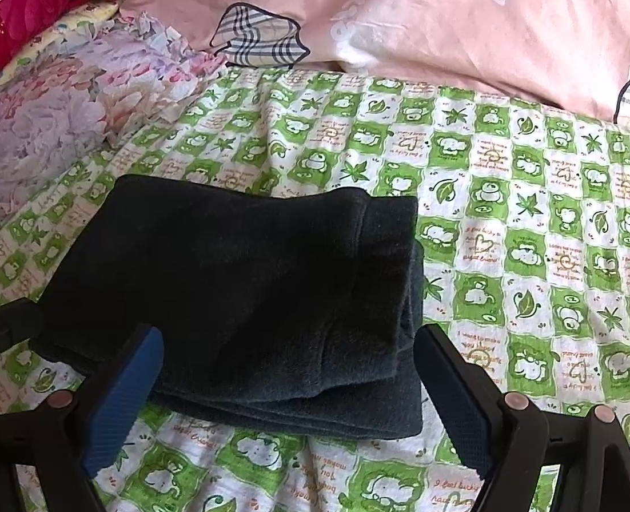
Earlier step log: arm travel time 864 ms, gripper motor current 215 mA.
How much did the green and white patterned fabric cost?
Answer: I can't tell from the photo how much that fabric cost.
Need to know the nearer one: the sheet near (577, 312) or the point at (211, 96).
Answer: sheet near (577, 312)
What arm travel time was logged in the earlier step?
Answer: 864 ms
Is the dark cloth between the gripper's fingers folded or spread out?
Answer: The dark cloth is folded.
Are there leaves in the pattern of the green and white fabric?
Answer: Yes, the green and white fabric has leaves printed on it.
